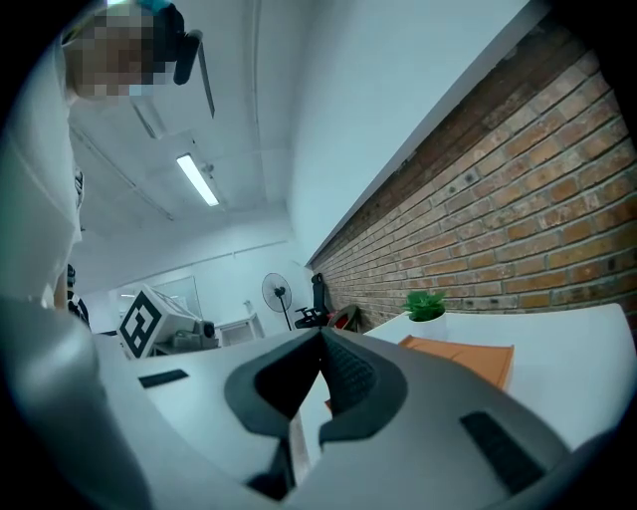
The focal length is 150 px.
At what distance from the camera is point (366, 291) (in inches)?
51.93

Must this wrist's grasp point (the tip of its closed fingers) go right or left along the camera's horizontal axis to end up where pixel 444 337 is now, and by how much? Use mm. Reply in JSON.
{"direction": "right", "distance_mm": 372}

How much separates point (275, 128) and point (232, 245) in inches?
99.41

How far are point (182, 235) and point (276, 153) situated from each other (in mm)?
2993

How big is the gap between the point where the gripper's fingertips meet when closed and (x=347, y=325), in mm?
1364

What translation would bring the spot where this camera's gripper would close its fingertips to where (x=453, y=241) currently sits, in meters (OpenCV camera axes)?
(0.574, -0.110, 0.410)

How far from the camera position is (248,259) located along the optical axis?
317.8 cm

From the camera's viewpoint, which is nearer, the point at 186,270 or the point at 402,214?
the point at 402,214

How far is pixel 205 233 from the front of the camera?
306.5 cm

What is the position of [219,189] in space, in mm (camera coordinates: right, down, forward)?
(-2028, -1314, 2570)

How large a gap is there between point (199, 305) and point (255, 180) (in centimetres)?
293.5

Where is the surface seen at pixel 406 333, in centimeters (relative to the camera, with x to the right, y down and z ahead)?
(32.5, 29.5, 48.4)

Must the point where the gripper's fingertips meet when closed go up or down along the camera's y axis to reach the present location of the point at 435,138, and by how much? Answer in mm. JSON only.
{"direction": "up", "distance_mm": 535}

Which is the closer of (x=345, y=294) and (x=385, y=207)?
(x=385, y=207)

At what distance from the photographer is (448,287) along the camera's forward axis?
1.879 ft

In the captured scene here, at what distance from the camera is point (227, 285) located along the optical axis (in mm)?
2952

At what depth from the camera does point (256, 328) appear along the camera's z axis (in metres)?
2.840

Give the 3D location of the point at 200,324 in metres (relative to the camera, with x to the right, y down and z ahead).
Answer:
(-0.148, 0.086, 0.148)

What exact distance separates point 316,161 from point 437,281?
1.384 m

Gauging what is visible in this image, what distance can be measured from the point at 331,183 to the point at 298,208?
1.431m

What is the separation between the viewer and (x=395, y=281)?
3.050 feet

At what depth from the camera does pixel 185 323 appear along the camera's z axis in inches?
5.32

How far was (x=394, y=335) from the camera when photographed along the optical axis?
0.505m

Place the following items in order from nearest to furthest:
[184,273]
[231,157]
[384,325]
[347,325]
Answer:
[384,325] → [347,325] → [231,157] → [184,273]

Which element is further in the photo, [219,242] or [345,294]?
[219,242]

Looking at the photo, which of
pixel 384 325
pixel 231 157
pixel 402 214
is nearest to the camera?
pixel 384 325

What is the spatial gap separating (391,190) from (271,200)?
128.31 inches
